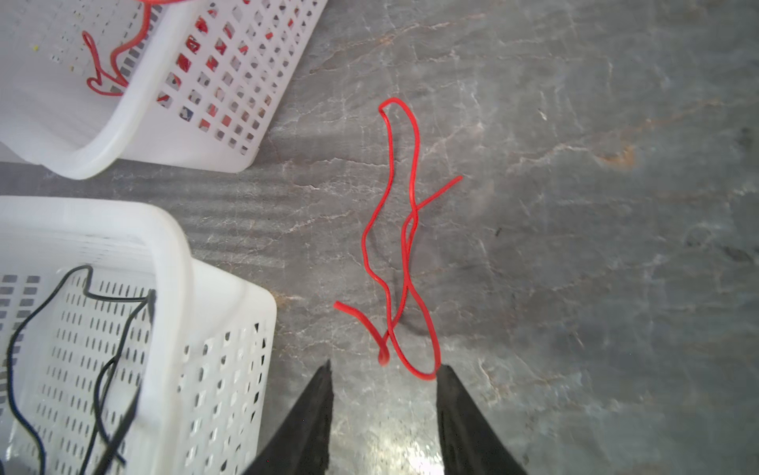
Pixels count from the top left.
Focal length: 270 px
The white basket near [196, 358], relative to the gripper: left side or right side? left
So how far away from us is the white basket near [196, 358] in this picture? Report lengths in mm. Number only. 111
